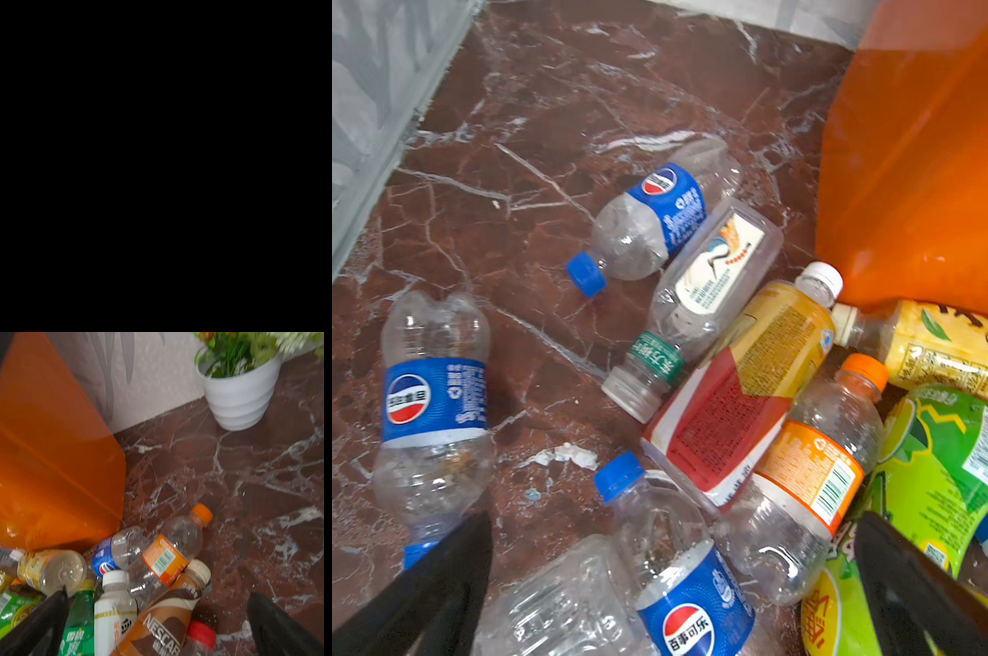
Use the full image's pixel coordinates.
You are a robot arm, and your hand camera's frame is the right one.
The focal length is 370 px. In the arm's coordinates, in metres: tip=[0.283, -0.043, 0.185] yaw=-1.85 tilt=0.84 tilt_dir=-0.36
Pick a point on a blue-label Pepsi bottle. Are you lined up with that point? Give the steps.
Blue-label Pepsi bottle: at (688, 601)
Where the gripper would land, going straight down: (647, 507)
Error right in the image ≈ 0.022 m
Error up in the image ≈ -0.043 m
Image right, in the arm's axes = (cos(yaw), sin(yaw)) = (cos(-1.85), sin(-1.85)) = (-0.276, -0.961)
Image up, in the arm's axes = (-sin(yaw), cos(yaw)) = (0.961, -0.276)
Move = error right · image right + error up · image up = 0.022 · (-0.276, -0.961) + (-0.043) · (0.961, -0.276) = (-0.047, -0.009) m
New position = tip + move = (0.283, -0.043) + (-0.047, -0.009) = (0.236, -0.052) m
Length of the move = √((-0.047)² + (-0.009)²) = 0.048 m
Lined up (within 0.02 m)? 0.048 ≥ 0.02, so no
